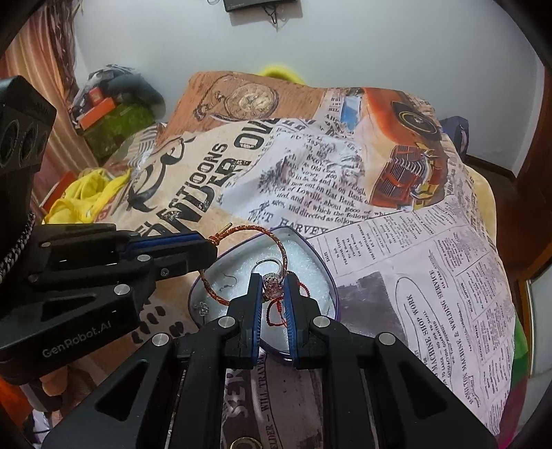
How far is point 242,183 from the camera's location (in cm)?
22.2

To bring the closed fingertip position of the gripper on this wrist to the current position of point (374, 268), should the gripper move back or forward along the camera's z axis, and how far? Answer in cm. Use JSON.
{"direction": "forward", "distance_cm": 3.0}

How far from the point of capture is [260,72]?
3.460 ft

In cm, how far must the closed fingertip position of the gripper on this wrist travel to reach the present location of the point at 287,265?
2.5

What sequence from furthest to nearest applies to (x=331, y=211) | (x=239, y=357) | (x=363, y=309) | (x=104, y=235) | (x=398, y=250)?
(x=331, y=211) → (x=398, y=250) → (x=363, y=309) → (x=104, y=235) → (x=239, y=357)

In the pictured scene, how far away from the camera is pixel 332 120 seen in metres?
0.431

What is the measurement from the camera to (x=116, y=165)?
2.632 ft

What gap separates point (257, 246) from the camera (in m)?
0.165

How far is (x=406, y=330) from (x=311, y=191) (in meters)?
0.160

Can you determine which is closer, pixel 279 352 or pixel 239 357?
pixel 239 357

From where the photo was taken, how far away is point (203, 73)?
0.500m

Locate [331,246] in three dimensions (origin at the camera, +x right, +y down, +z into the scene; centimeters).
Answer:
(5.6, 1.6, 18.4)

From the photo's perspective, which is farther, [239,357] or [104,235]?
[104,235]

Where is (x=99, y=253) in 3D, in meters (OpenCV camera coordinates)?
(-0.103, 0.015, 0.099)

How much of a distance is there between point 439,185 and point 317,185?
188 millimetres

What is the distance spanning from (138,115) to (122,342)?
5.618 ft

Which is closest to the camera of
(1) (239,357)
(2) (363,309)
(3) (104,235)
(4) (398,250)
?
(1) (239,357)

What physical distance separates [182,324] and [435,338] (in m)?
0.201

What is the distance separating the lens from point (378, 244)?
0.173 metres

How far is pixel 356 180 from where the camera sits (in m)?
0.223

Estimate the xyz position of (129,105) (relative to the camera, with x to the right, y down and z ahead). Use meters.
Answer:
(-1.027, -0.899, 1.122)

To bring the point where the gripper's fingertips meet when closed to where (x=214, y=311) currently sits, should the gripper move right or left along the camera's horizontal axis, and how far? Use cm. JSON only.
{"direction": "left", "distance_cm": 3.9}

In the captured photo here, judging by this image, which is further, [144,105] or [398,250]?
[144,105]

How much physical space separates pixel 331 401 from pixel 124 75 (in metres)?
1.801

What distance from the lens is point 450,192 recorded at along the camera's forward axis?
0.204 metres

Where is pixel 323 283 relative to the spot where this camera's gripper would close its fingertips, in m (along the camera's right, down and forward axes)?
(0.034, -0.001, 0.004)

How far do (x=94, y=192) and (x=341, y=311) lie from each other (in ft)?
2.238
